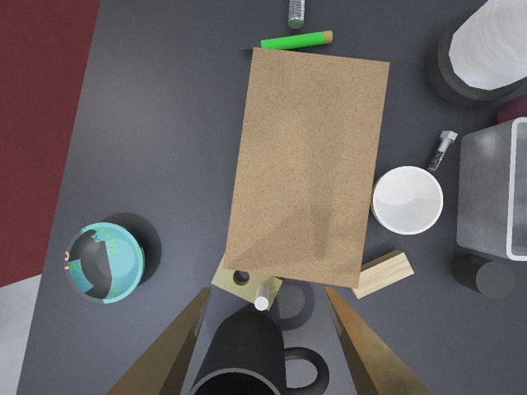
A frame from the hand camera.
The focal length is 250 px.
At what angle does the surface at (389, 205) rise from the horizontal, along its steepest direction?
0 deg

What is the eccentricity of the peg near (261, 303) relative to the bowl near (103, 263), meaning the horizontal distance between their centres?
6.4 inches

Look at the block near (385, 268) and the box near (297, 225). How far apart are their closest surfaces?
0.5 inches

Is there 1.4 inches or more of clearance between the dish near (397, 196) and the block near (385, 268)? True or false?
false

